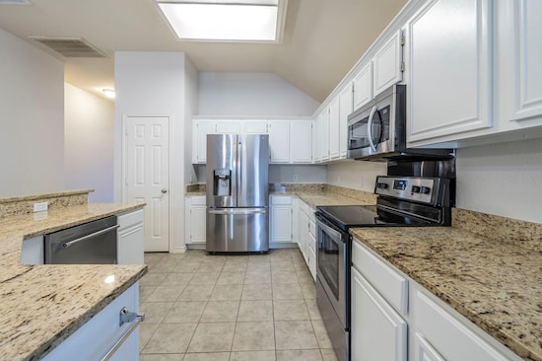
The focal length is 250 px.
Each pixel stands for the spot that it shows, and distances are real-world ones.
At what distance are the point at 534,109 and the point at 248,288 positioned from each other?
252 cm

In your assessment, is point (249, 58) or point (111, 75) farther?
point (111, 75)

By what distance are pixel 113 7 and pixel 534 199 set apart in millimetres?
3867

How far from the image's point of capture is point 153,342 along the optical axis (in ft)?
5.83

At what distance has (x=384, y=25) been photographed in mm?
2033

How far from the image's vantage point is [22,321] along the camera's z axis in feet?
1.79

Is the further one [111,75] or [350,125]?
[111,75]

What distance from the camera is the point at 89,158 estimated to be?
5975mm

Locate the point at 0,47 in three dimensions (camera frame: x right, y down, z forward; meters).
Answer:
(-3.35, -1.64, 3.20)

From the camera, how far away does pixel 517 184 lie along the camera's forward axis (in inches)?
42.3

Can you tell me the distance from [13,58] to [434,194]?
198 inches

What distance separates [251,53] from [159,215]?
277 cm

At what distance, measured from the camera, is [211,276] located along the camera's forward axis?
115 inches

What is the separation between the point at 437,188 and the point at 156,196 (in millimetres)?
3576

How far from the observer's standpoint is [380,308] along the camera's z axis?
41.8 inches

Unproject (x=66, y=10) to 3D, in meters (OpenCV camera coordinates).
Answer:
(-2.27, -1.89, 2.86)

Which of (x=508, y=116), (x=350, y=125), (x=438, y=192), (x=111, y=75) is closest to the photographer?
(x=508, y=116)

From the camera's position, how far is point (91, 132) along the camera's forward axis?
19.7ft

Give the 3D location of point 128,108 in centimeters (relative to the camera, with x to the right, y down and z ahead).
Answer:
(-211, -106, 376)

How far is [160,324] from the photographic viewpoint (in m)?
2.00

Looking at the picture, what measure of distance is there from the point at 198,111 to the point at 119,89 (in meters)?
1.18

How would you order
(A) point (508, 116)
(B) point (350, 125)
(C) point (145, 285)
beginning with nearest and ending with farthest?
1. (A) point (508, 116)
2. (B) point (350, 125)
3. (C) point (145, 285)

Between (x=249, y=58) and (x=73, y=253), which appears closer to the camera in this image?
(x=73, y=253)
